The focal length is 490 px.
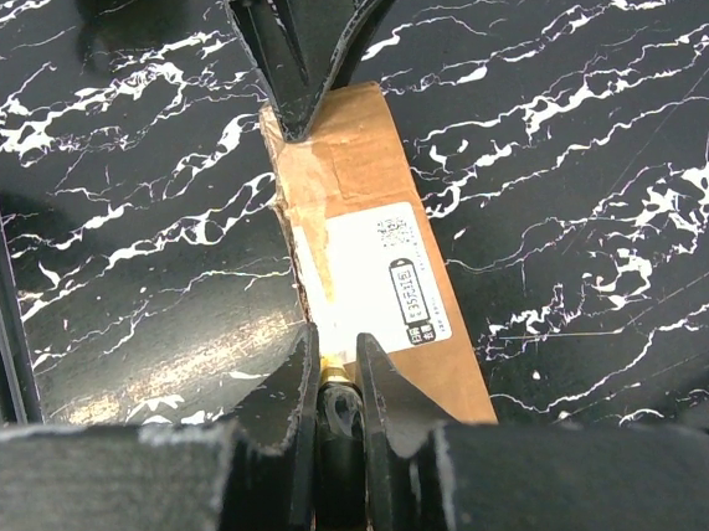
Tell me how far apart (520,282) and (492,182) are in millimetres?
74

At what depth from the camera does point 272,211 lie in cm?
33.9

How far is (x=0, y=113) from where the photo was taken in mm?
374

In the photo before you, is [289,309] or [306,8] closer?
[306,8]

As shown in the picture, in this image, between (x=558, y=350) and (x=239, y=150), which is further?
(x=239, y=150)

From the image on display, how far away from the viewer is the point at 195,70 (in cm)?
38.4

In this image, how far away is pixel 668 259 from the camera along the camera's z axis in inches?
12.60

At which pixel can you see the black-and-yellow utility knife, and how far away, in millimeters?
(342, 439), 100 millimeters

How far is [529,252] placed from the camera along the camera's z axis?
0.324 meters

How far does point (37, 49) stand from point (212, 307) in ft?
0.909

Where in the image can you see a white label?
[385,278]

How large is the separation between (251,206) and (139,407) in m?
0.150

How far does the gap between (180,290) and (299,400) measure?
254 mm

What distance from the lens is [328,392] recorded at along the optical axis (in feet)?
0.366

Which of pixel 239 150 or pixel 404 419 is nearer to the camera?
pixel 404 419

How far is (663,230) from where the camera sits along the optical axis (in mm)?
327

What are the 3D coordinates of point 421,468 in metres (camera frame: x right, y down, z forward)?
(0.006, 0.018, 0.043)

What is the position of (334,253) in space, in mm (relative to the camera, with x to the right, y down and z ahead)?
(-10, -6, 248)

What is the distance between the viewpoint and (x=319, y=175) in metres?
0.266
